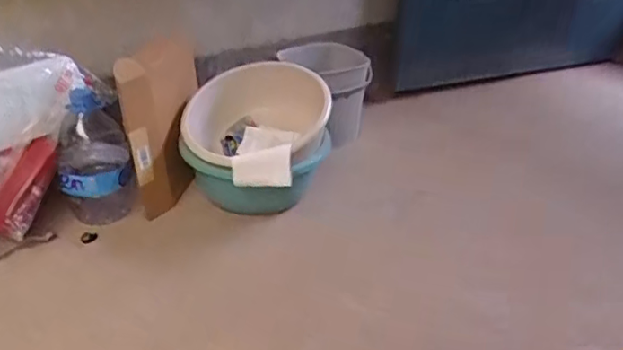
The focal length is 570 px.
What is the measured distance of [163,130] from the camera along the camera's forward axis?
4.078ft

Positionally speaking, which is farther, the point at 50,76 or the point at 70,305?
the point at 50,76

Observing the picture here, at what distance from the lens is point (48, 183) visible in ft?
4.039

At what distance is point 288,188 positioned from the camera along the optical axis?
1.237 m

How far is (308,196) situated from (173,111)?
0.348m

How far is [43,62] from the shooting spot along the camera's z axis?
122.9cm

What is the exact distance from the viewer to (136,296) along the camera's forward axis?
1.118 metres

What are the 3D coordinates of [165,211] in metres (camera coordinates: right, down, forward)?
(-0.334, 0.083, 1.314)

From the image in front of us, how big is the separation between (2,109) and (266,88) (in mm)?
550

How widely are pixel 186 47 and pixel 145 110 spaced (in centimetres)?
24.6

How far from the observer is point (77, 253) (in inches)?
48.12

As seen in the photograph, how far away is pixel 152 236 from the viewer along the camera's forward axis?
50.75 inches

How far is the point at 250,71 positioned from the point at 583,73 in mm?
1238

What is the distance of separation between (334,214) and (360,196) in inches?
3.14

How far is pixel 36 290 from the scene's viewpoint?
1109mm

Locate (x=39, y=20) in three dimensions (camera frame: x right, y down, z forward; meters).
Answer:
(-0.629, -0.357, 1.324)

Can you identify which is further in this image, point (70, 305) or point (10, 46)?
point (10, 46)

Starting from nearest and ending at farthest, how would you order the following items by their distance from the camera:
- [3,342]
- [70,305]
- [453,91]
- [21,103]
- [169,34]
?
[3,342]
[70,305]
[21,103]
[169,34]
[453,91]

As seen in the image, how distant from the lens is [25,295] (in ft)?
3.572

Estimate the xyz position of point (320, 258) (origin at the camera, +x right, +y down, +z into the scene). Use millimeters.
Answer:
(24, 216, 1474)

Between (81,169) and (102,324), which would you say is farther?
(81,169)

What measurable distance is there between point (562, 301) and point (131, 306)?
45.95 inches

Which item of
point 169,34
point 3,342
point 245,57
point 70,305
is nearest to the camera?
point 3,342
